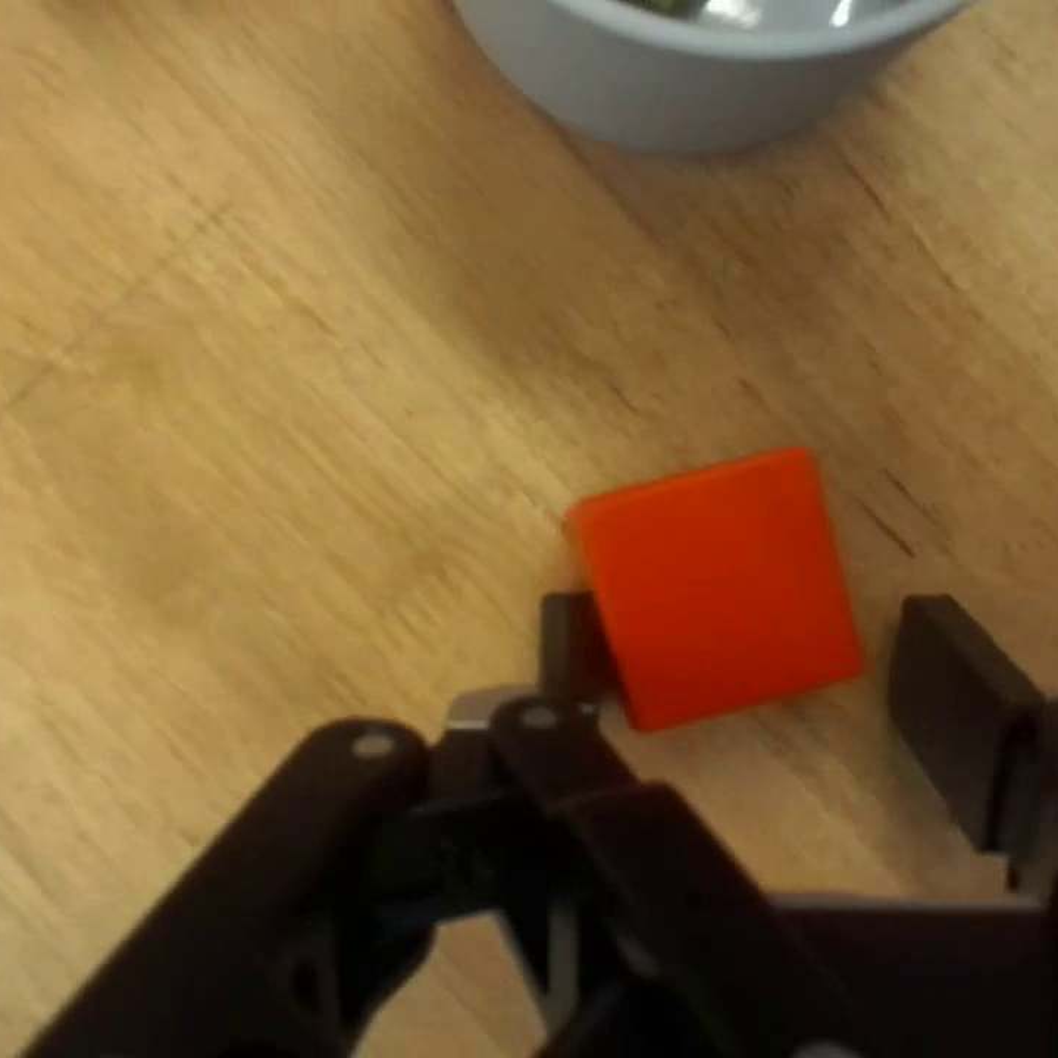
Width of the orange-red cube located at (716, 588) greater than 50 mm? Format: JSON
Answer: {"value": false}
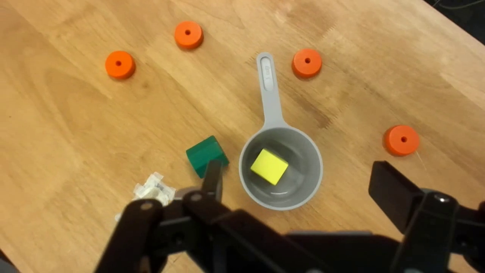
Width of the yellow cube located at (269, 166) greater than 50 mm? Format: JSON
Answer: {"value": false}
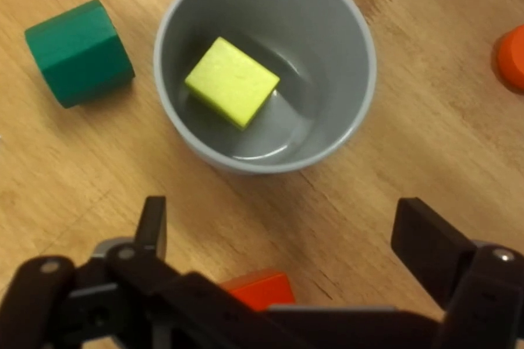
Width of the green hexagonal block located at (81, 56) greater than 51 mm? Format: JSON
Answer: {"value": false}
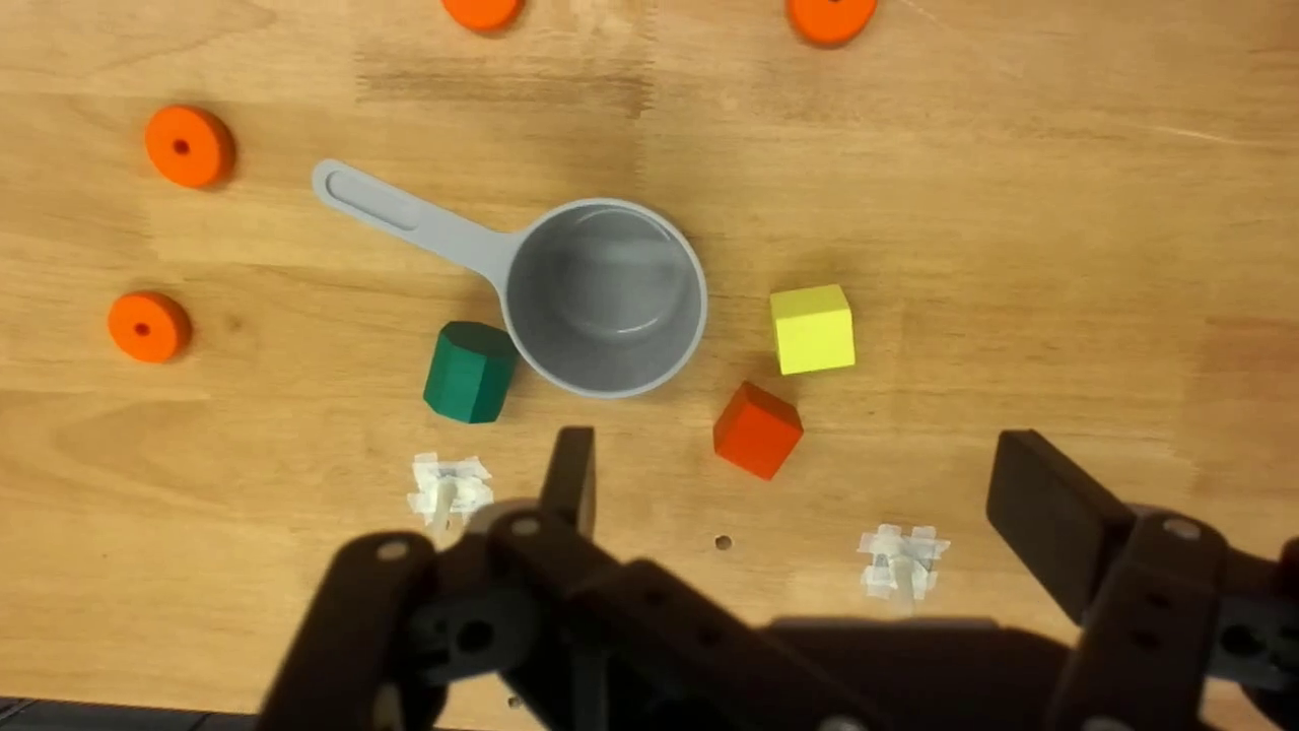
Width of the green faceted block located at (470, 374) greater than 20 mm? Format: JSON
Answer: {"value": true}
